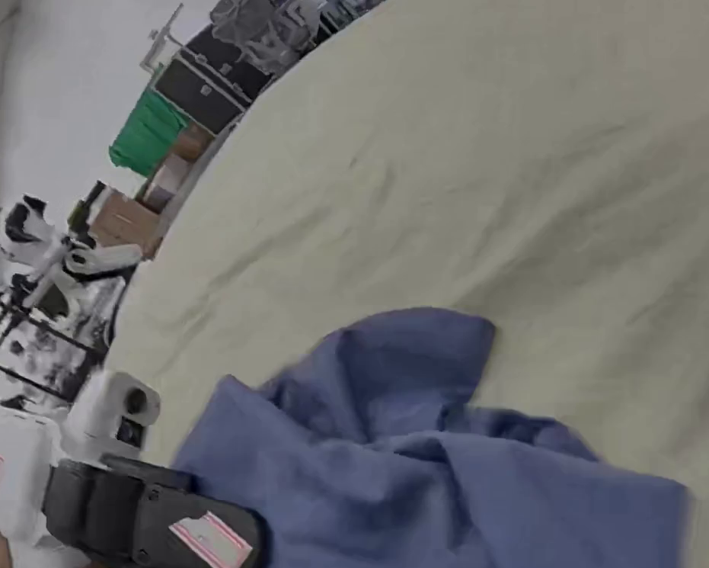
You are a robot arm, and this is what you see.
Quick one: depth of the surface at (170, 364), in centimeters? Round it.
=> ~55 centimeters
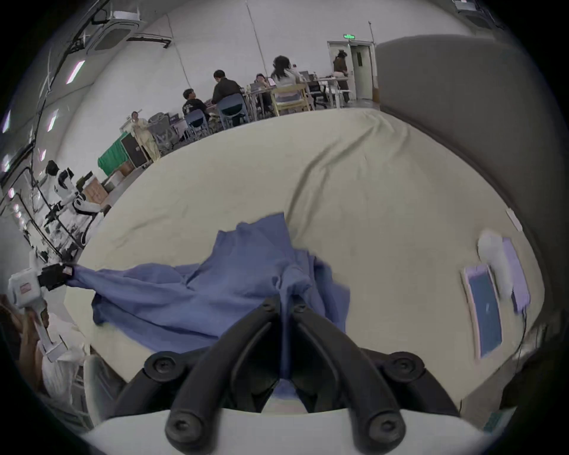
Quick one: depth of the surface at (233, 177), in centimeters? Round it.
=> ~49 centimeters
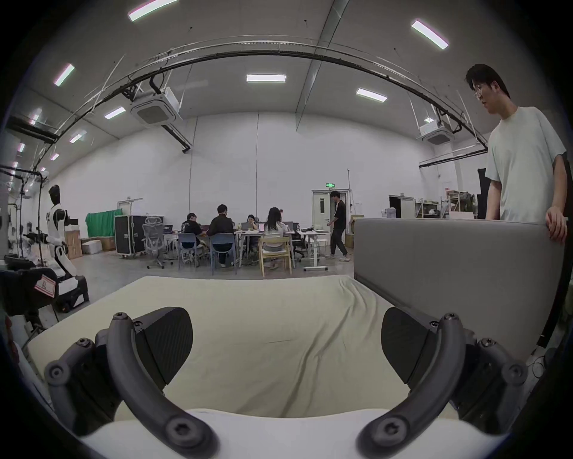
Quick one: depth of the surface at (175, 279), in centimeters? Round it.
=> ~131 centimeters
